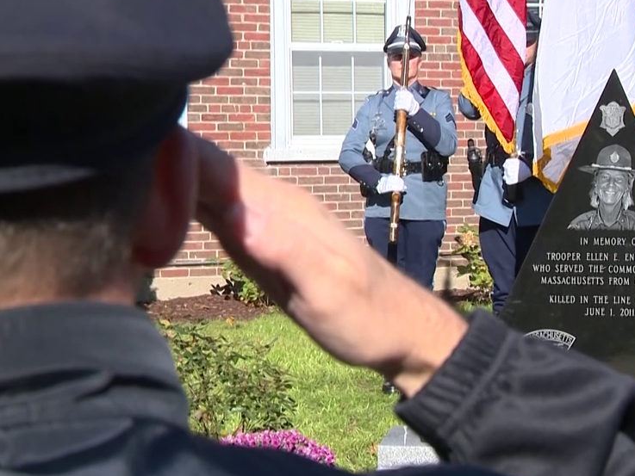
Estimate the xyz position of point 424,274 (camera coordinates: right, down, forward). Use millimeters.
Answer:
(757, 257, 8085)

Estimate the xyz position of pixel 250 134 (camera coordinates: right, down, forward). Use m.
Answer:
(-0.58, -0.90, 10.00)

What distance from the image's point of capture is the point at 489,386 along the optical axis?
3.27 feet

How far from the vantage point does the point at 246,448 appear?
34.7 inches

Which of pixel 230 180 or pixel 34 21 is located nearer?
pixel 34 21

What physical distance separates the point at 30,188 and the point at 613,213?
498 centimetres

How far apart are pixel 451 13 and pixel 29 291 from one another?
969cm

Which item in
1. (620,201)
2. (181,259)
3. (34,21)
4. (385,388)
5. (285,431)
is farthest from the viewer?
(181,259)

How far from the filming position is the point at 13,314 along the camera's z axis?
75 cm

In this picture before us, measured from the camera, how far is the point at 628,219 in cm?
543

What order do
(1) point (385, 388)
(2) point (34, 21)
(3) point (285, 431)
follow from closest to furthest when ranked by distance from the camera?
(2) point (34, 21), (3) point (285, 431), (1) point (385, 388)

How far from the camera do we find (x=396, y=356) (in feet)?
3.25

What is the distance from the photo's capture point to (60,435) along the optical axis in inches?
29.0

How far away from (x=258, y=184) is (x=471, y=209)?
376 inches

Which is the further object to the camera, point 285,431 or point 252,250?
point 285,431

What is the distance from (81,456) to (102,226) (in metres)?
0.15

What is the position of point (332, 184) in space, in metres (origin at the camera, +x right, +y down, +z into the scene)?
(0.13, -0.47, 10.12)

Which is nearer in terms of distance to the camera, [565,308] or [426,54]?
[565,308]

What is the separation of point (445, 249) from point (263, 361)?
5.39 meters

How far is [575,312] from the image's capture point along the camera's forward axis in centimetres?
549

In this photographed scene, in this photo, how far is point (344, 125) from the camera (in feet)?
34.0

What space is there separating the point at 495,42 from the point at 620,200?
2.28 metres

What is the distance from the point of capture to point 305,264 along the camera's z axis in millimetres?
930
